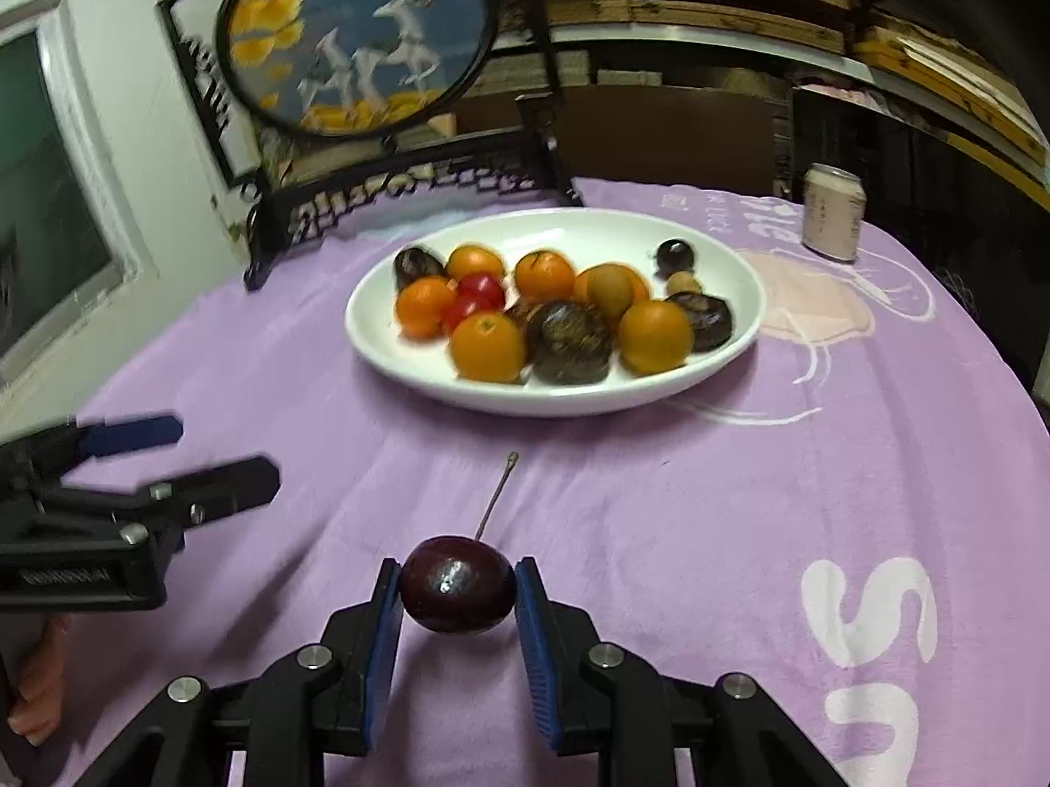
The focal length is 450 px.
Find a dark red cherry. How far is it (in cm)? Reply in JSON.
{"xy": [458, 584], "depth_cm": 10.7}
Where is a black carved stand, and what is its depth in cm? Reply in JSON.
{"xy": [411, 180], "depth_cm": 44.5}
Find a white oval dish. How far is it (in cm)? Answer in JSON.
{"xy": [553, 398], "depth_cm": 16.7}
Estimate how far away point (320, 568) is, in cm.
17.4
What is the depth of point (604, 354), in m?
0.20
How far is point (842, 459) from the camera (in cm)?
15.3
